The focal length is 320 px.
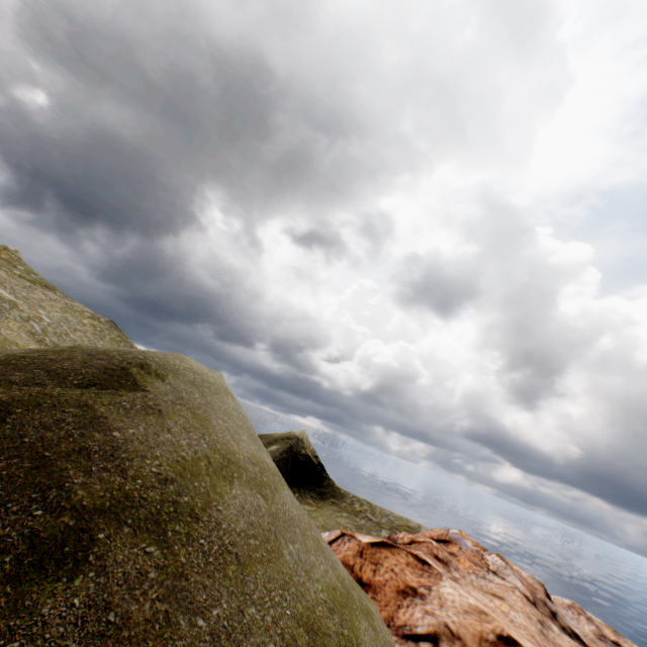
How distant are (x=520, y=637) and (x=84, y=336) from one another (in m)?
40.0

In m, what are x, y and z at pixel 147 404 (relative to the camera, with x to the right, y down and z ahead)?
(-3.92, 1.81, 7.18)

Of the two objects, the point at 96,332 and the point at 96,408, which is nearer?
the point at 96,408

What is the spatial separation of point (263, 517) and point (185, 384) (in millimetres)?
4027

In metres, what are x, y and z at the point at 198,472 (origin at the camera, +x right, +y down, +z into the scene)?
(-2.50, 2.99, 6.48)

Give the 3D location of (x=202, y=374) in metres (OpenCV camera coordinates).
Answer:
(-3.92, 1.65, 10.48)

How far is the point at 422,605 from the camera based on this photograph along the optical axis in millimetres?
10844

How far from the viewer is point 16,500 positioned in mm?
4449

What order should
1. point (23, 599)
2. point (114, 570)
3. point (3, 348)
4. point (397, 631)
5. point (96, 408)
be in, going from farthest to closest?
point (3, 348) → point (397, 631) → point (96, 408) → point (114, 570) → point (23, 599)

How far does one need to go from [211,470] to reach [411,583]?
10.2 meters

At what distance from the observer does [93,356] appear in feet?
27.5

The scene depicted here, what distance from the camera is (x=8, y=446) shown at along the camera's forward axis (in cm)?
513

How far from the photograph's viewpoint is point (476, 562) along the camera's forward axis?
1814 cm

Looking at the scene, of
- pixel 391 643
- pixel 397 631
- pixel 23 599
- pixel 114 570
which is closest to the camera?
pixel 23 599

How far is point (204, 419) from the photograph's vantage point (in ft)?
26.7

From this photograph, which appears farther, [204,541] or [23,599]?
[204,541]

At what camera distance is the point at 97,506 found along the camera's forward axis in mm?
4797

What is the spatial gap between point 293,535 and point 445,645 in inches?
240

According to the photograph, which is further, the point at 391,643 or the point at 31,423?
the point at 391,643

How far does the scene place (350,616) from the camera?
7578mm

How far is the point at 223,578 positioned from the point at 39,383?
5467 mm

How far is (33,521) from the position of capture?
14.2ft

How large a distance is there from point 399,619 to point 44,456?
11.5 metres
